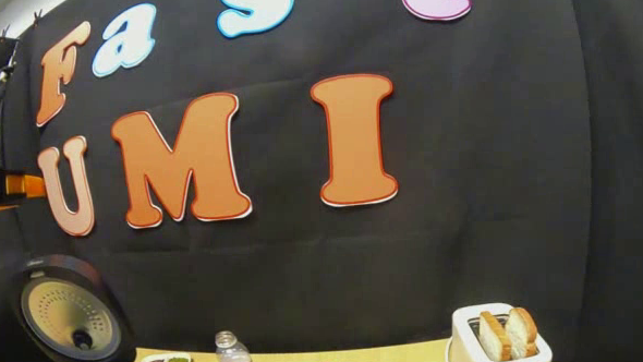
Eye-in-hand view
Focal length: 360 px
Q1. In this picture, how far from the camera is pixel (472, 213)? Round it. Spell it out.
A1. seventy-two centimetres

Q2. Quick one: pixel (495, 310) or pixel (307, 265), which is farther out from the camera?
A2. pixel (307, 265)

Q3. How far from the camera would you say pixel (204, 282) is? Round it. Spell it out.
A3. eighty-one centimetres

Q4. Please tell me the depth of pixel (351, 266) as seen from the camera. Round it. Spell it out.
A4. seventy-six centimetres

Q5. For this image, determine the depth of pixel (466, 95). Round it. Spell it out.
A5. sixty-nine centimetres

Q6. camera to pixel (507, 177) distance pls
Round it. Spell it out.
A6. seventy centimetres

